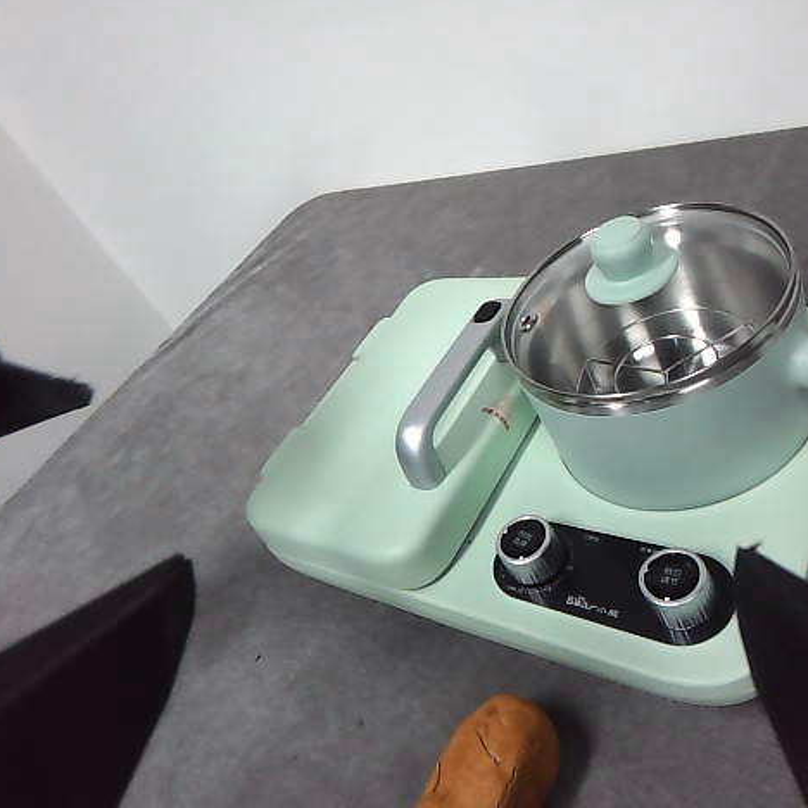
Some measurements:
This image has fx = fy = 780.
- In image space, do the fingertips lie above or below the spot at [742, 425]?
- The fingertips appear below the spot at [742, 425] in the camera image.
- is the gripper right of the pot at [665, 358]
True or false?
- false
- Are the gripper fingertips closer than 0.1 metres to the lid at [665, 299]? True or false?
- false
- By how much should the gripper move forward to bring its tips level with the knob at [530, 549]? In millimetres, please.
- I'd say 259 millimetres.
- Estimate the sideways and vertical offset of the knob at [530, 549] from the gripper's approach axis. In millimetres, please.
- The gripper should go 37 millimetres to the right and 162 millimetres down.
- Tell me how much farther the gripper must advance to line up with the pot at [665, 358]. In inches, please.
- Around 12.5 inches forward.
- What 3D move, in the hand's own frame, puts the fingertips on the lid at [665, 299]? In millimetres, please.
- The fingertips will meet the lid at [665, 299] after a gripper-frame move of 113 millimetres to the right, 38 millimetres down and 320 millimetres forward.
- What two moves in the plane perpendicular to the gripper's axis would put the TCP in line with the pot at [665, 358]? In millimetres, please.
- The alignment correction needed for the pot at [665, 358] in the tool frame is 116 millimetres to the right and 71 millimetres down.
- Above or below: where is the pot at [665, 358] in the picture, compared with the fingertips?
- The pot at [665, 358] appears above the fingertips in the picture.
